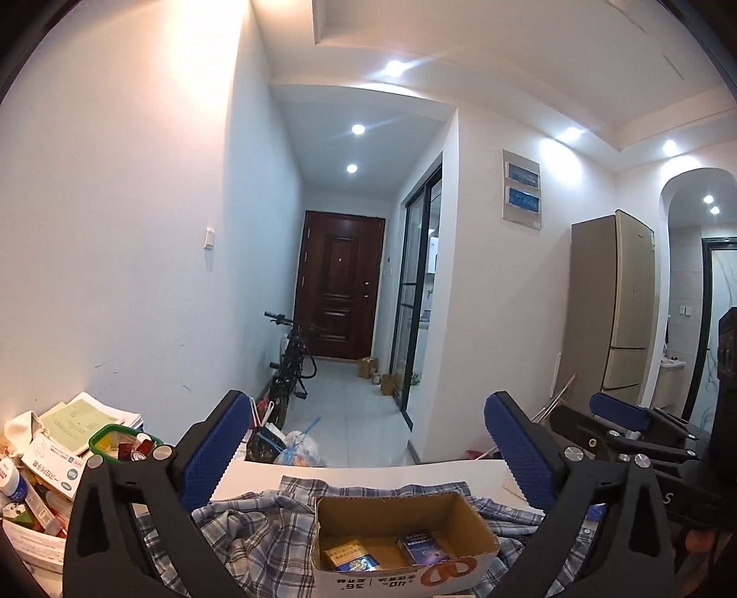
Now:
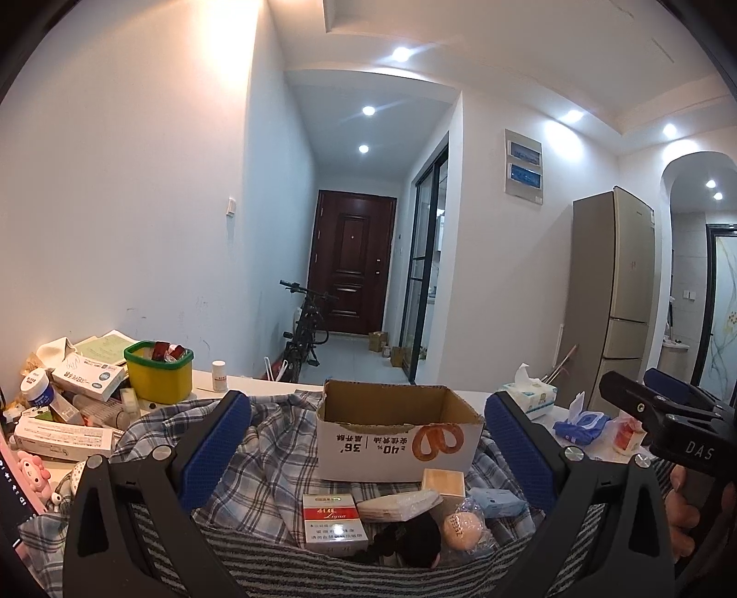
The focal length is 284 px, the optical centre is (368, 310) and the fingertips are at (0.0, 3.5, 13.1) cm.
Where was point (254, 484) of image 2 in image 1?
out of view
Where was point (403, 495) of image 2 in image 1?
out of view
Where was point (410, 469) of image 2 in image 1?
[417, 592]
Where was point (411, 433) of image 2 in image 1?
[420, 571]
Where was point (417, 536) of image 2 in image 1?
out of view
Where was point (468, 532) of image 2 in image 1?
out of view
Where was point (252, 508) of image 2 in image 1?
out of view
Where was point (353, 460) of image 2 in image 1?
[356, 593]
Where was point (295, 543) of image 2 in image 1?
out of view
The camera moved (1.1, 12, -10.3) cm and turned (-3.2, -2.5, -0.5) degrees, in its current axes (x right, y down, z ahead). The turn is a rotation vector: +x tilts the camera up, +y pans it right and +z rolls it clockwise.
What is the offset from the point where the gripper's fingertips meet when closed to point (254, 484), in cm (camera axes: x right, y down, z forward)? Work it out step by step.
Match in image 1: out of view, so can't triangulate
Estimated depth ≈ 27.3 cm
Right of the camera ≈ -13.7 cm
Down from the camera ≈ 20.8 cm
From the fingertips = (right, down, depth) - fingertips = (-13.7, 20.8, 27.3) - (0.0, 3.5, 13.1) = (-13.7, 17.3, 14.2) cm
Would closing now pinch that exact spot? no
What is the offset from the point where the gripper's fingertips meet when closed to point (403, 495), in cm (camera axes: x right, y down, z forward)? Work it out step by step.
Match in image 1: out of view, so can't triangulate
Estimated depth ≈ 22.9 cm
Right of the camera ≈ 3.4 cm
Down from the camera ≈ 17.7 cm
From the fingertips = (right, down, depth) - fingertips = (3.4, 17.7, 22.9) - (0.0, 3.5, 13.1) = (3.4, 14.2, 9.8) cm
Would closing now pinch that exact spot? no
